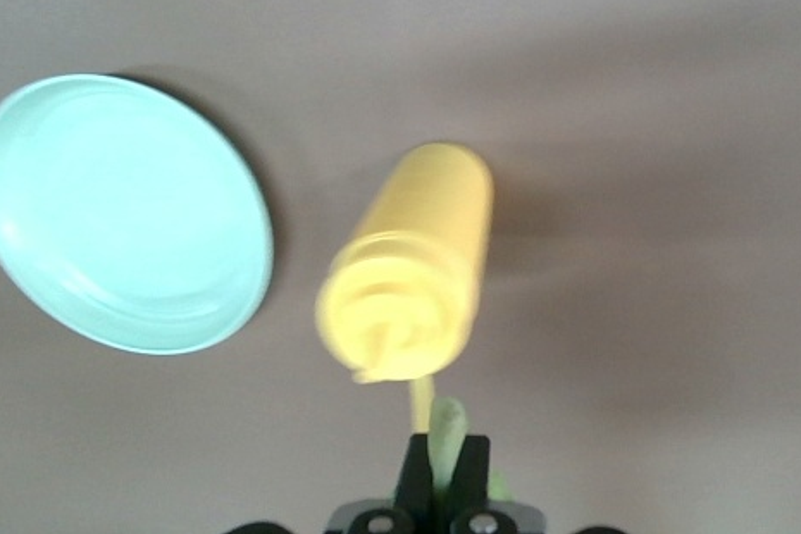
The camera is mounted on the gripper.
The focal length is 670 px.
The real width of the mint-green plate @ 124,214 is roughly 20 centimeters.
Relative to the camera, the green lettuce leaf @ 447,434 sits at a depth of 15 centimeters.
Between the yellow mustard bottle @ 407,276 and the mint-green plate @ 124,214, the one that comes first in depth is the yellow mustard bottle.
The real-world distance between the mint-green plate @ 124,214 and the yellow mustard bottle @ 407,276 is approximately 29 centimeters.
